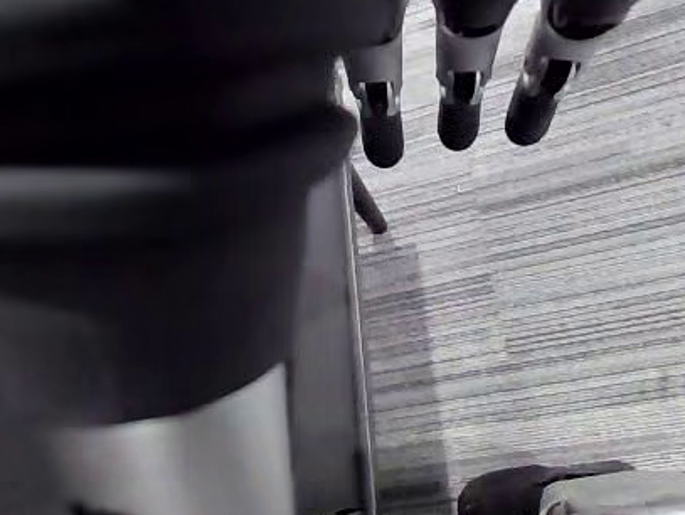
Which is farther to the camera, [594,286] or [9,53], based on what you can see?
[594,286]

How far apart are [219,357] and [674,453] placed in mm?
584

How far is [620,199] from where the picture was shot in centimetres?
59.6

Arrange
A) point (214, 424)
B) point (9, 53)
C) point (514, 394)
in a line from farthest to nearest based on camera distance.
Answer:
point (514, 394) > point (214, 424) > point (9, 53)

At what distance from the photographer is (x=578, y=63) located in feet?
0.492

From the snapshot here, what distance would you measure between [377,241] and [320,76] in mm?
636

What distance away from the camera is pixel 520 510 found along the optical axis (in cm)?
50.4

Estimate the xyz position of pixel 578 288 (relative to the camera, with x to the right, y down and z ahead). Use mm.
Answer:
(280, 37, 579)

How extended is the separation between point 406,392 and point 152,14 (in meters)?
0.595

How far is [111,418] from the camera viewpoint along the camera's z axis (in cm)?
7.0

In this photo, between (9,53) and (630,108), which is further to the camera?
(630,108)

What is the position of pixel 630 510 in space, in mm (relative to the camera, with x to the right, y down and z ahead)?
(150, 132, 252)

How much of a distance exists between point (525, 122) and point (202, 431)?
0.151 meters

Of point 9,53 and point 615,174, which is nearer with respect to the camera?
point 9,53

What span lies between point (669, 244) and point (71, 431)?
640 mm

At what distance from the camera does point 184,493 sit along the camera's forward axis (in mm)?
80

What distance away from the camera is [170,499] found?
0.080 metres

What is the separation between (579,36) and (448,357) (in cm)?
50.8

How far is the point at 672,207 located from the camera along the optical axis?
57.0cm

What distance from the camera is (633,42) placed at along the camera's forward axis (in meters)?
0.658

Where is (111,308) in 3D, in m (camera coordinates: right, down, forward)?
(-0.027, 0.006, 0.063)

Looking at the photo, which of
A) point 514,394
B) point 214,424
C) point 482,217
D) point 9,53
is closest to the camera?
point 9,53

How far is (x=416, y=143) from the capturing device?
734 mm
